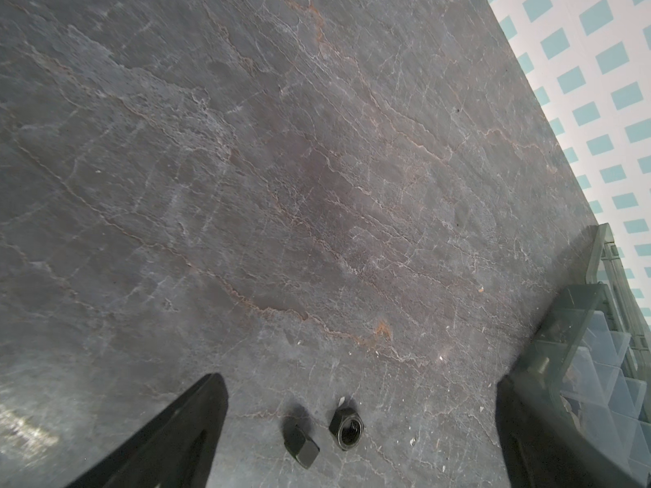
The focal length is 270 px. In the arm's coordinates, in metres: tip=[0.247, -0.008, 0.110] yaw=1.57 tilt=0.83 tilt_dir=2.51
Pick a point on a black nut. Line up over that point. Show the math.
Black nut: at (345, 428)
Where the gripper would land: (270, 344)
Gap right in the picture ~ 0.054 m
Gap up in the picture ~ -0.058 m
Picture right, in the arm's axes = (cos(yaw), sin(yaw)) = (cos(1.57), sin(1.57)) = (0.001, 1.000)
Picture up, in the arm's axes = (-sin(yaw), cos(yaw)) = (-1.000, 0.001)
Move = gap right * picture right + gap up * picture up = 0.054 * (0.001, 1.000) + (-0.058) * (-1.000, 0.001) = (0.058, 0.054) m
Target = tip + move = (0.247, -0.008) + (0.058, 0.054) = (0.305, 0.046) m
Length of the move = sqrt(0.058**2 + 0.054**2) = 0.079 m
Lined up already (within 0.02 m)? 0.079 >= 0.02, so no
